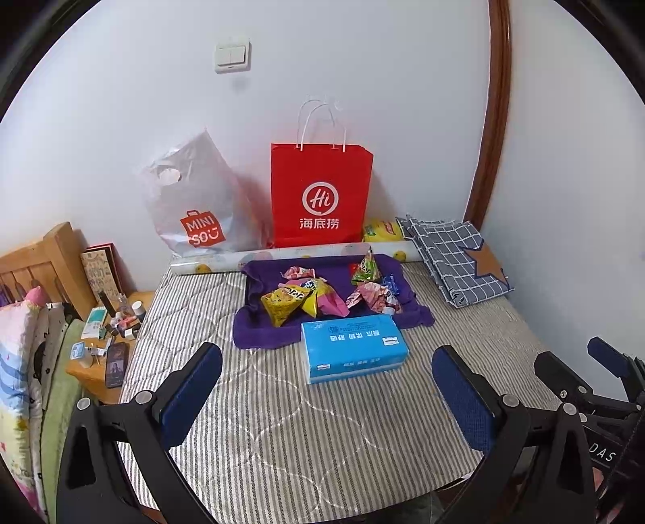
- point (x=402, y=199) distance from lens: 73 centimeters
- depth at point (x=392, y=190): 71 centimeters
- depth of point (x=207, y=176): 43 centimeters
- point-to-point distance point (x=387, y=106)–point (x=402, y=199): 29 centimeters
